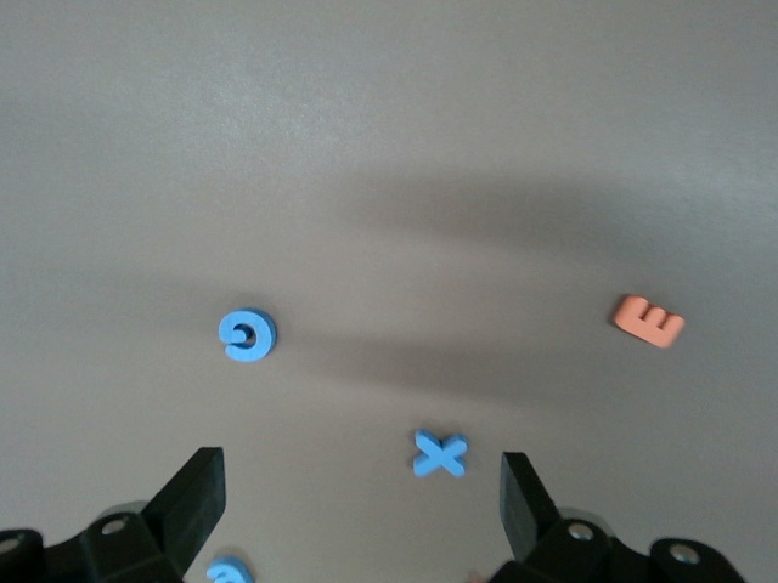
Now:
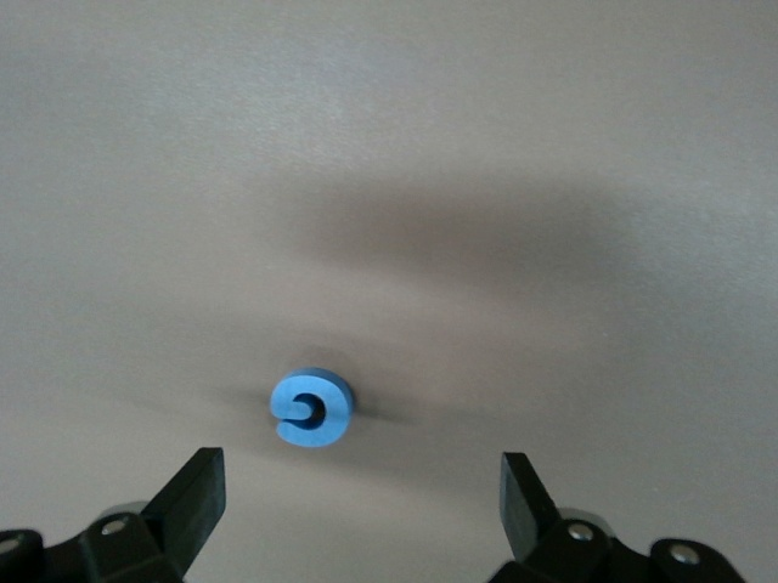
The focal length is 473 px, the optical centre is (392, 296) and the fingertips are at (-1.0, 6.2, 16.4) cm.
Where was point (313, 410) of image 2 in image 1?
[247, 335]
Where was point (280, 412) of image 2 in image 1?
[225, 338]
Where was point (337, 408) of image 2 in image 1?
[263, 332]
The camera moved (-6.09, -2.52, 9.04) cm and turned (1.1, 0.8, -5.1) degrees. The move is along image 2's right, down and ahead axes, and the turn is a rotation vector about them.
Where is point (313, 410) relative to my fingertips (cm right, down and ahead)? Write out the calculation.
In image 1: (247, 335)
Lens distortion: small
Without the rotation = (247, 335) rotated by (-1.1, -0.8, 5.1) degrees = (236, 331)
Parallax in y = 331 - 410 = -79 px
Pixels from centre = 331 - 296 = 35 px
Depth = (focal length * move down - pixels from centre * move ahead) / parallax = (473 * (-2.52) - 35 * 9.04) / (-79) = (-1191.96 - 316.4) / (-79) = -1508.36 / (-79) = 19.1 cm
Right of the camera = (x - centre x) * depth / focal length = (313 - 392) * 19.1 / 473 = -3.2 cm
Down from the camera = (y - centre y) * depth / focal length = (410 - 296) * 19.1 / 473 = 4.6 cm
From the fingertips = (right, down, depth) - fingertips = (-3.2, 4.6, 19.1) - (-1.0, 6.2, 16.4) = (-2.2, -1.6, 2.7) cm
Would the fingertips close on that exact spot? no
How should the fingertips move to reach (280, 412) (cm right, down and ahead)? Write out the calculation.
In image 1: (225, 338)
Lens distortion: small
Without the rotation = (225, 338) rotated by (-1.1, -0.8, 5.1) degrees = (214, 332)
Parallax in y = 332 - 412 = -80 px
Pixels from centre = 332 - 296 = 36 px
Depth = (focal length * move down - pixels from centre * move ahead) / parallax = (473 * (-2.52) - 36 * 9.04) / (-80) = (-1191.96 - 325.44) / (-80) = -1517.4 / (-80) = 19.0 cm
Right of the camera = (x - centre x) * depth / focal length = (280 - 392) * 19.0 / 473 = -4.5 cm
Down from the camera = (y - centre y) * depth / focal length = (412 - 296) * 19.0 / 473 = 4.7 cm
From the fingertips = (right, down, depth) - fingertips = (-4.5, 4.7, 19.0) - (-1.0, 6.2, 16.4) = (-3.5, -1.5, 2.6) cm
Would the fingertips close on that exact spot? no
